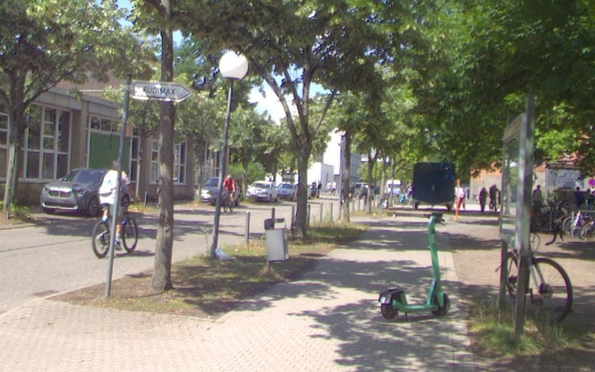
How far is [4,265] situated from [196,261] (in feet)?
11.4

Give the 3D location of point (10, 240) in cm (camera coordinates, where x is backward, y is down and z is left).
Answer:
(-1427, 120, 632)

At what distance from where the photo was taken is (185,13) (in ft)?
29.6

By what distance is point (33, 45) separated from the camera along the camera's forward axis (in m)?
16.4

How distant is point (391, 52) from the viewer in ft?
58.9

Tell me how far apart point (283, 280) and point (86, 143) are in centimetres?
2180

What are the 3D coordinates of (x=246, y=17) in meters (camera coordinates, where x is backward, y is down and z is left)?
(-9.75, -2.32, 0.74)

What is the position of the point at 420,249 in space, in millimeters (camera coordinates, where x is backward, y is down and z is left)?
(-17570, 1482, -2875)

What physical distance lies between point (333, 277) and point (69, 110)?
2097 cm

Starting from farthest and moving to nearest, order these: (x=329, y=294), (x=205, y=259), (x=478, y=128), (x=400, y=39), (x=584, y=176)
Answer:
(x=584, y=176) → (x=478, y=128) → (x=400, y=39) → (x=205, y=259) → (x=329, y=294)

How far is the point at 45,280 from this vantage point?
9.84 m

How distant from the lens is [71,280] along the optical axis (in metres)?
10.1

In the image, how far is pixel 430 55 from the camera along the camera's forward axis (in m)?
17.2

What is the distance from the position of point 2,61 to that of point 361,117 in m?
10.6

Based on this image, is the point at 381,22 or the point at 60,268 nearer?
the point at 60,268

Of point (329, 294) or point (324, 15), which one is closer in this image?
point (329, 294)

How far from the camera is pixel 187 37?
8.57 metres

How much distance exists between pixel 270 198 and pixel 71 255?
37088mm

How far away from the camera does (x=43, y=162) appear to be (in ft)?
88.3

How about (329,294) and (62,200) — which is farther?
(62,200)

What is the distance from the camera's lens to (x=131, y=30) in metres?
17.7

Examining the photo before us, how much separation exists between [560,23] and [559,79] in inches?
41.4

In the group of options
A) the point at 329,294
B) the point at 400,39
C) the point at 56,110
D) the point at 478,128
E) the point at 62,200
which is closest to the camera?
the point at 329,294
